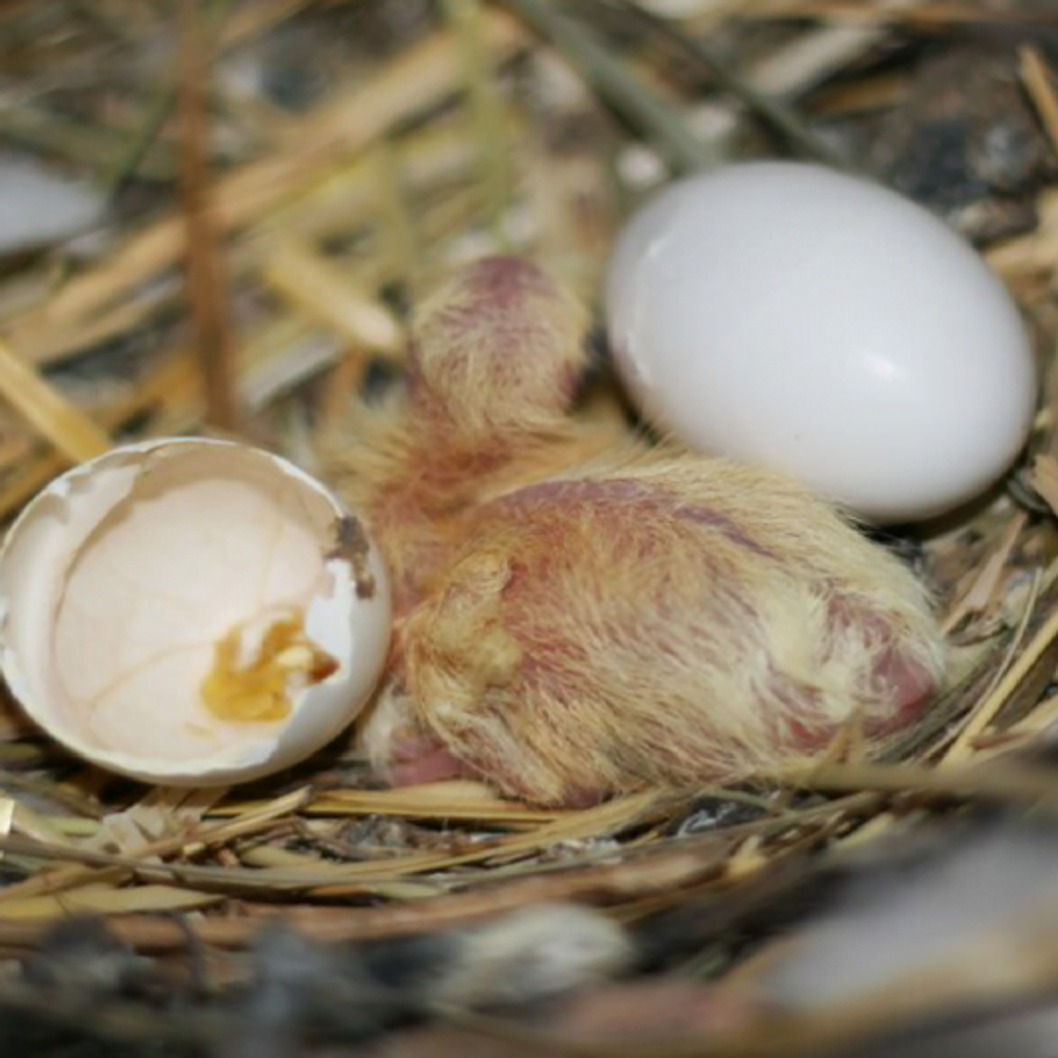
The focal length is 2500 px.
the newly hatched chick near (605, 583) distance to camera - 20.5 cm
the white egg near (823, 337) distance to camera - 20.5 cm
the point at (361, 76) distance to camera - 27.0 cm
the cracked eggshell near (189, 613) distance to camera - 21.5 cm
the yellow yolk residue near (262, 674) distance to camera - 21.1 cm
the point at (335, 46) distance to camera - 27.2 cm
